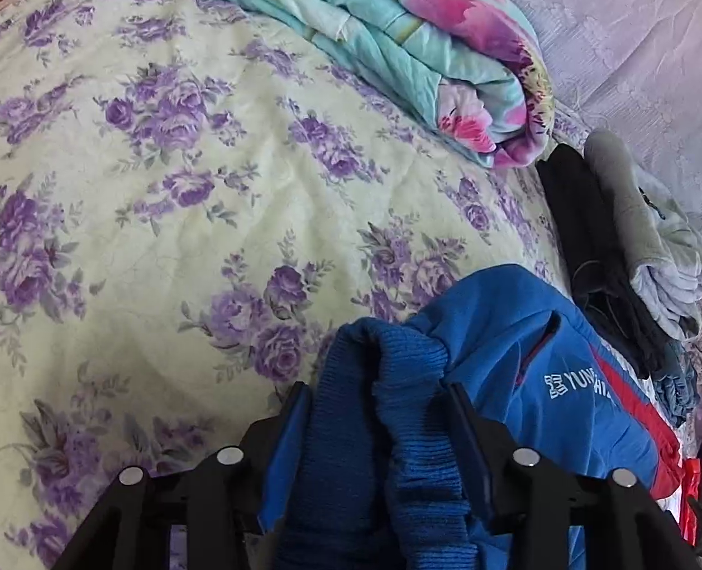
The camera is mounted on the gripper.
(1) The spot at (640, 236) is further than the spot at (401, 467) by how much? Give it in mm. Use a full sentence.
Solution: Along the viewing axis, the spot at (640, 236) lies beyond the spot at (401, 467) by 137 mm.
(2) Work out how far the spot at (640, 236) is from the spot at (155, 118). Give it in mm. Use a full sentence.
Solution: From the spot at (640, 236) to the spot at (155, 118) it is 371 mm.
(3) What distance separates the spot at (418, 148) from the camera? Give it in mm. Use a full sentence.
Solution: The distance from the camera to the spot at (418, 148) is 215 mm.
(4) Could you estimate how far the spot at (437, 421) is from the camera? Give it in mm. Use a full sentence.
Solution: Along the camera's viewing axis, the spot at (437, 421) is 107 mm out.
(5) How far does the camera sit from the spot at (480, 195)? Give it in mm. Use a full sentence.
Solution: The distance between the lens and the spot at (480, 195) is 228 mm.
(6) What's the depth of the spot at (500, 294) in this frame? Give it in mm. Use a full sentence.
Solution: The z-distance from the camera to the spot at (500, 294) is 156 mm.
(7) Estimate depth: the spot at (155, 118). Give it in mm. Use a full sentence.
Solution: Relative to the camera, the spot at (155, 118) sits at a depth of 127 mm.
